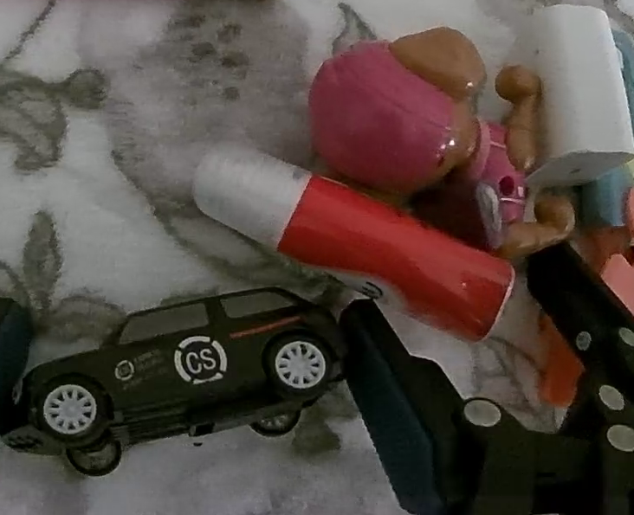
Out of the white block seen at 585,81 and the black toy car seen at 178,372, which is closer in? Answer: The black toy car
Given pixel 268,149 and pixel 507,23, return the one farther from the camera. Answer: Pixel 507,23
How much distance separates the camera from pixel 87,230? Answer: 116 mm
